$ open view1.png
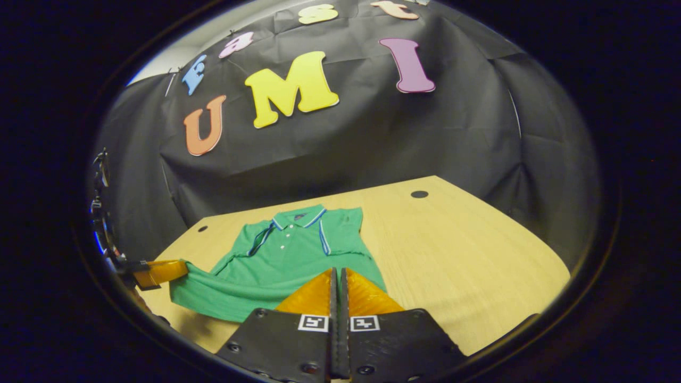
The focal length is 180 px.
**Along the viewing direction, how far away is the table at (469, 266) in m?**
0.202

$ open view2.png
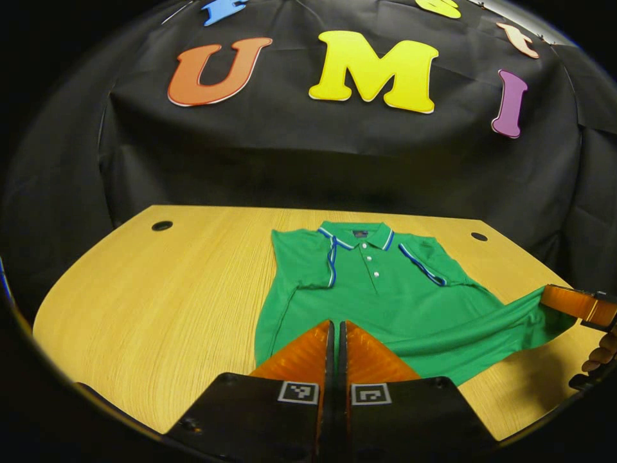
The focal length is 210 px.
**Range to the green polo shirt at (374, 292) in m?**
0.250

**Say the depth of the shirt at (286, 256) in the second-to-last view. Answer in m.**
0.330

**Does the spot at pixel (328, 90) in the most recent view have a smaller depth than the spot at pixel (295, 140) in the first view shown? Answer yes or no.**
yes

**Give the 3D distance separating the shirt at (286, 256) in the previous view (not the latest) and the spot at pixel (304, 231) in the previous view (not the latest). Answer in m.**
0.096

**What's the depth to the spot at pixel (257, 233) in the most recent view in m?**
0.400

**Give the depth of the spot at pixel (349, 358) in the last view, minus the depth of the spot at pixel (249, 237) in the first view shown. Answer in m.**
-0.324

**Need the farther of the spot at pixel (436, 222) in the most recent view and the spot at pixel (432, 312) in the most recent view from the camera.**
spot at pixel (436, 222) in the most recent view

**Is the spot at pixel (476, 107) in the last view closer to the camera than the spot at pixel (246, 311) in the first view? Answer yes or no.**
no

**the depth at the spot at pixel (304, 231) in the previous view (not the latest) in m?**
0.411

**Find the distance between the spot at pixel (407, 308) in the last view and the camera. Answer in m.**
0.213

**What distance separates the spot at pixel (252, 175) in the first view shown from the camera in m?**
0.614

